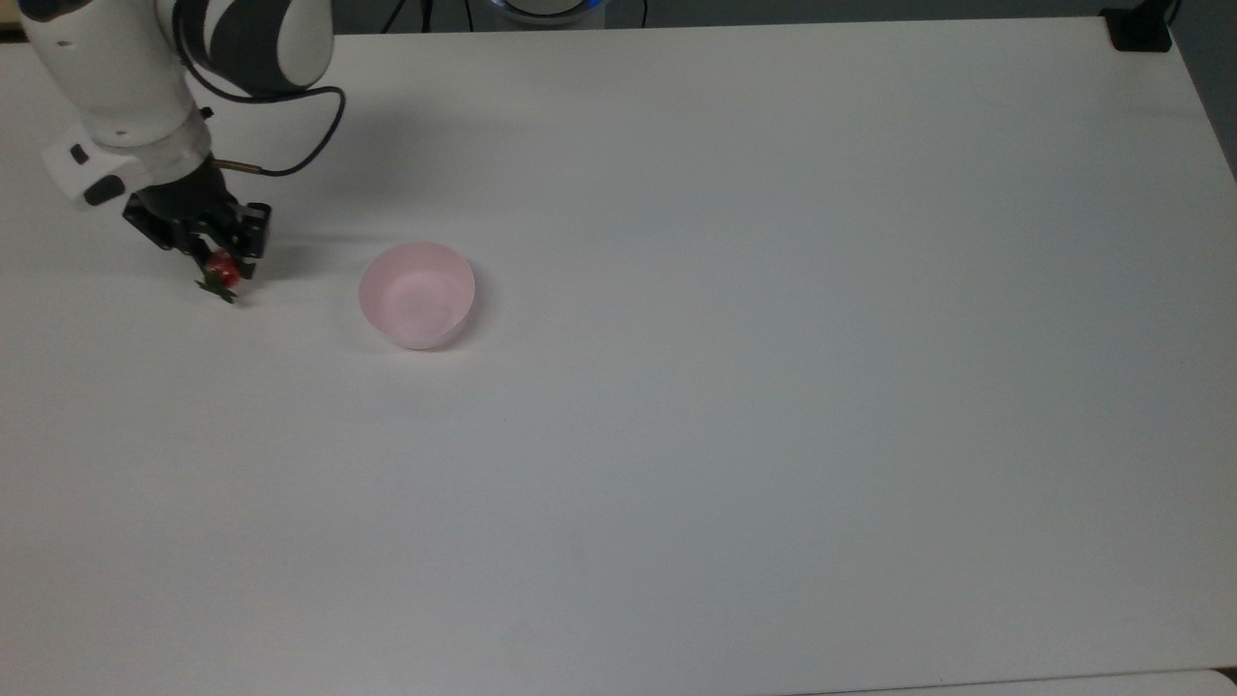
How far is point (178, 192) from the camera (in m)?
0.754
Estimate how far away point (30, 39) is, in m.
0.610
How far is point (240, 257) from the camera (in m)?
0.869
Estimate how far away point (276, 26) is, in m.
0.647
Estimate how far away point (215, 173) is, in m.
0.781
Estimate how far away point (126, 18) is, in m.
0.617
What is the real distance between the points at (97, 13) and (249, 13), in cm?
9.9
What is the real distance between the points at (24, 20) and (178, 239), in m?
0.273
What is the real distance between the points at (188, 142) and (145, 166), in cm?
3.9
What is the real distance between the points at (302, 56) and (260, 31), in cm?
3.6
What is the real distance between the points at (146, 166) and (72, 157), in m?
0.058
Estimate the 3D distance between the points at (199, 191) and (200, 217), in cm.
5.2
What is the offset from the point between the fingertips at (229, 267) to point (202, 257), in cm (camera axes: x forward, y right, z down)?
-2.0, -1.9, -0.8
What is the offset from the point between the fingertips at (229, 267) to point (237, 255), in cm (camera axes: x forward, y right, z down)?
-4.3, 2.7, -0.8
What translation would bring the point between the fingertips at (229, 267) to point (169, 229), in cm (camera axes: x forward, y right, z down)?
-4.6, -3.9, -3.3
